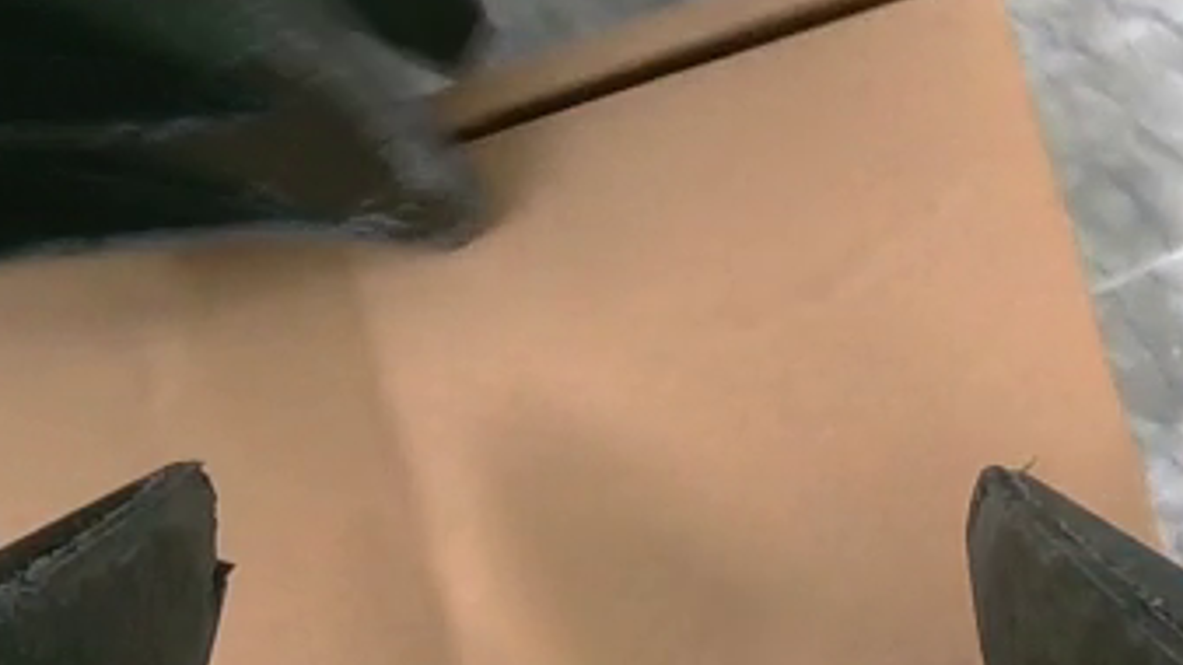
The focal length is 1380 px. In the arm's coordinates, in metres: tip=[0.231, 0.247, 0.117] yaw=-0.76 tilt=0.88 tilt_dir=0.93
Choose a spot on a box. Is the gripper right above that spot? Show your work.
Box: at (593, 495)
Going straight down, the gripper lands at: (652, 461)
Offset right in the image ≈ -0.009 m
Offset up in the image ≈ -0.005 m
Image right, in the arm's axes = (cos(yaw), sin(yaw)) = (cos(-0.76), sin(-0.76)) = (0.725, -0.689)
Image up, in the arm's axes = (-sin(yaw), cos(yaw)) = (0.689, 0.725)
Move = offset right * image right + offset up * image up = -0.009 * (0.725, -0.689) + (-0.005) * (0.689, 0.725) = (-0.010, 0.003) m
New position = tip + move = (0.231, 0.247) + (-0.010, 0.003) = (0.221, 0.250) m
Distance to move = sqrt((-0.010)^2 + 0.003^2) = 0.010 m
Lined up (within 0.02 m)? 0.010 < 0.02, so yes
